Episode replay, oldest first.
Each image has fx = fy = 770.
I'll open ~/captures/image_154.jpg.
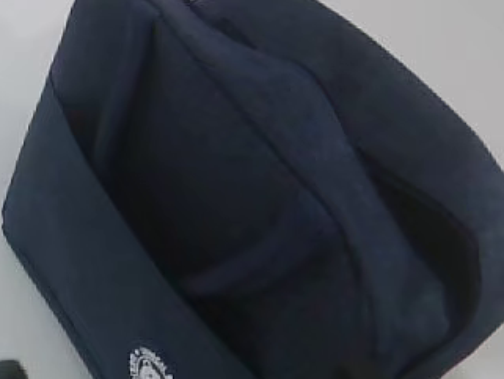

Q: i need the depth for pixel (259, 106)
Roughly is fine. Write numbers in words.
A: Twenty-seven centimetres.
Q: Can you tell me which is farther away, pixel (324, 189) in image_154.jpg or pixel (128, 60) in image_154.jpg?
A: Pixel (128, 60) in image_154.jpg.
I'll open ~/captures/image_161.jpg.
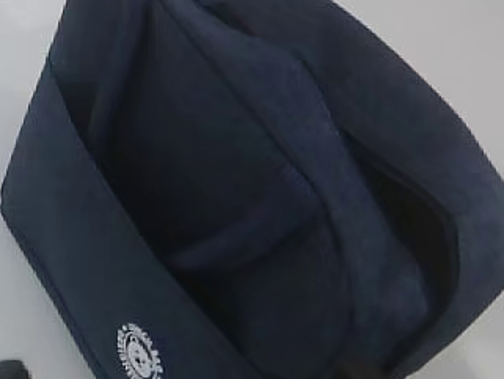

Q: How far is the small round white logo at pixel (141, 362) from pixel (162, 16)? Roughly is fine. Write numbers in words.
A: Sixteen centimetres.
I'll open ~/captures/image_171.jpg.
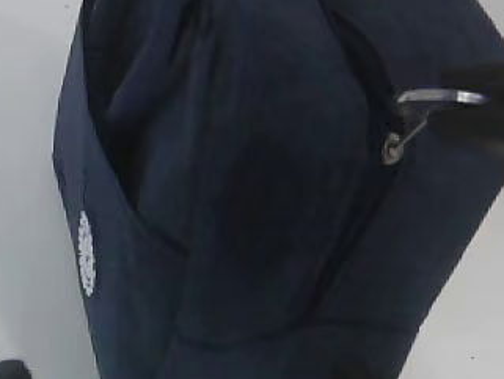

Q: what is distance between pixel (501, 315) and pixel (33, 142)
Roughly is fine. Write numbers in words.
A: Twenty-nine centimetres.
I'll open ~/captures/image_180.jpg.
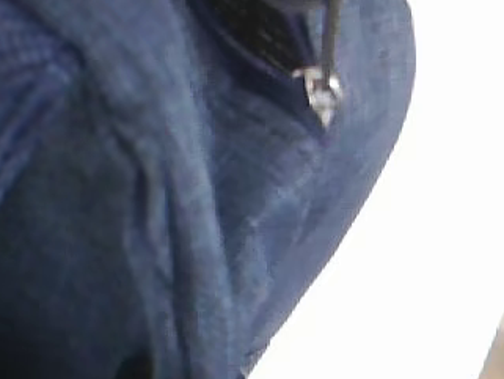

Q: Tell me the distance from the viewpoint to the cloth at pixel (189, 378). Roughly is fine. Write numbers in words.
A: Nine centimetres.
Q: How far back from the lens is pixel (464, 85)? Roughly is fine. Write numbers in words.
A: Fifty-four centimetres.
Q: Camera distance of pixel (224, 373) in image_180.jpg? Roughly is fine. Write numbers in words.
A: Nine centimetres.
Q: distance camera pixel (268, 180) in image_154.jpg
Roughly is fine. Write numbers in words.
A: Twenty-seven centimetres.
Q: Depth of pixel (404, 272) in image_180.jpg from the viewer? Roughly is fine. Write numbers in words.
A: Forty-one centimetres.
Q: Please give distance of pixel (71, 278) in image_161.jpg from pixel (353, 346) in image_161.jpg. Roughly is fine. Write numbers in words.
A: Seventeen centimetres.
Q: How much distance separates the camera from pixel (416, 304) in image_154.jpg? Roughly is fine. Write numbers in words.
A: Twenty-eight centimetres.
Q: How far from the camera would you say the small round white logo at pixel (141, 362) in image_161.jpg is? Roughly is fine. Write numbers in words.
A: Thirty-five centimetres.
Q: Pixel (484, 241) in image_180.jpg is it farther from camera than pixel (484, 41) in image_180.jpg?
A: No.
